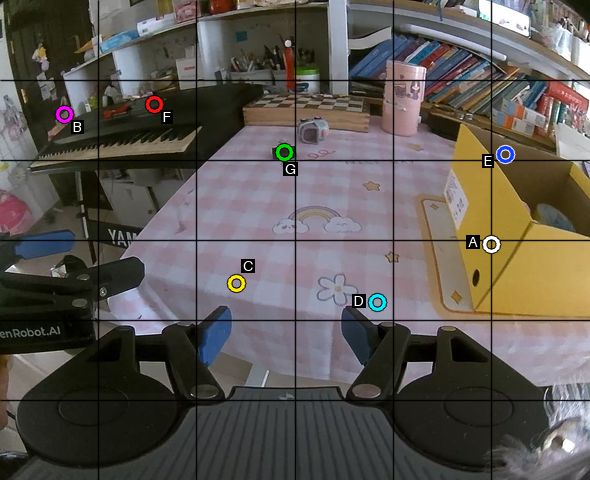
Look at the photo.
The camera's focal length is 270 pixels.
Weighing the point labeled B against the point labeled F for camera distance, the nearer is the point labeled F.
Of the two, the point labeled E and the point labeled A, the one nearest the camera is the point labeled A.
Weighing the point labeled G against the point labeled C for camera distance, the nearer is the point labeled C.
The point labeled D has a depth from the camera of 24.9 centimetres.
